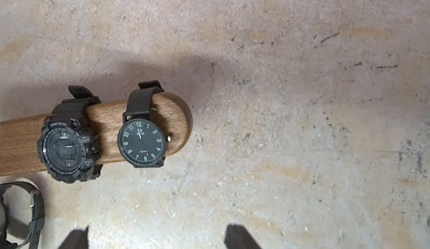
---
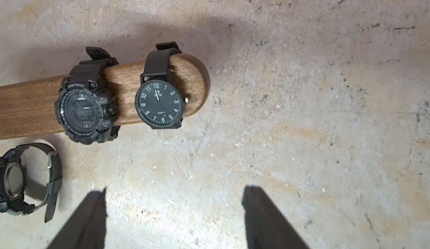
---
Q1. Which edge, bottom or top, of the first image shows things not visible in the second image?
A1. top

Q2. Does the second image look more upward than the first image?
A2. no

